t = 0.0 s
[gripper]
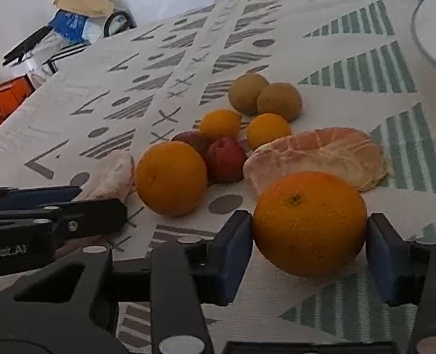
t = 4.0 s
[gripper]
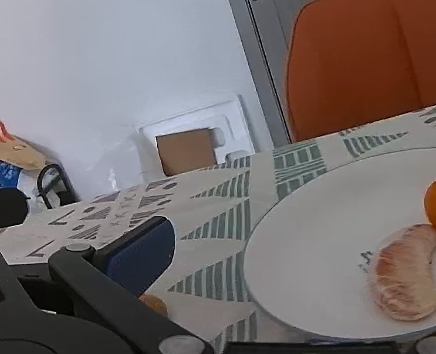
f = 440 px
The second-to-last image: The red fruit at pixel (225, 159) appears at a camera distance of 23.2 cm.
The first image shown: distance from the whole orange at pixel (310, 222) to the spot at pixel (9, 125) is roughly 43.6 cm
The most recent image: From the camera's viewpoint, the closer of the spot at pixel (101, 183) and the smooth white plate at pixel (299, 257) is the smooth white plate at pixel (299, 257).
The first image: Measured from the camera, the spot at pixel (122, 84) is 41.7 cm away.
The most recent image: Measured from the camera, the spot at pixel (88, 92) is 184.4 cm away.
